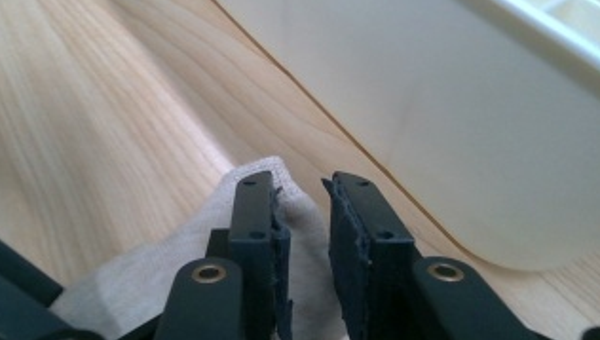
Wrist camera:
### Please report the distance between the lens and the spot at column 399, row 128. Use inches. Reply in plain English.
Along the camera's viewing axis, the spot at column 399, row 128 is 4.9 in out.

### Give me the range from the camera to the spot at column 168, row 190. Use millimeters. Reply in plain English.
The z-distance from the camera to the spot at column 168, row 190 is 138 mm.

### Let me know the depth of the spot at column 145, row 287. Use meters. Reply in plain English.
From the lens, the spot at column 145, row 287 is about 0.086 m away.

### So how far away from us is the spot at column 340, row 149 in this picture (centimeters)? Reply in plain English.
The spot at column 340, row 149 has a depth from the camera of 15.3 cm.

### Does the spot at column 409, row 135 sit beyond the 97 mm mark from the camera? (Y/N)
Y

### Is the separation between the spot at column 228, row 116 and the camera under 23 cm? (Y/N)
Y

